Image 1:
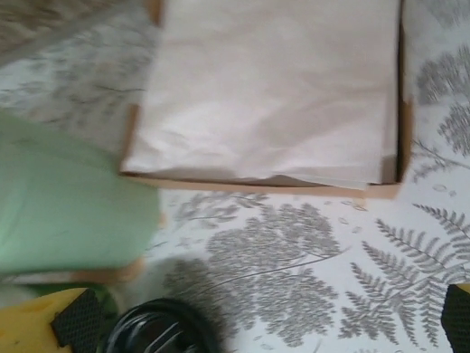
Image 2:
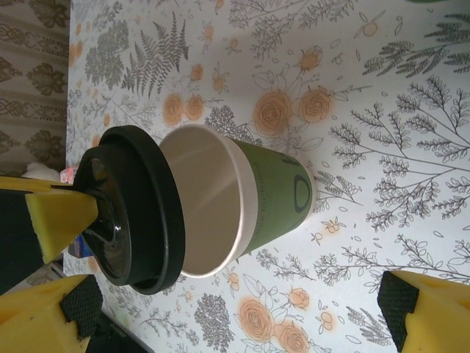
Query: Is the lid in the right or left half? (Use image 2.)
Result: left
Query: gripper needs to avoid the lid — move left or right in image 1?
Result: right
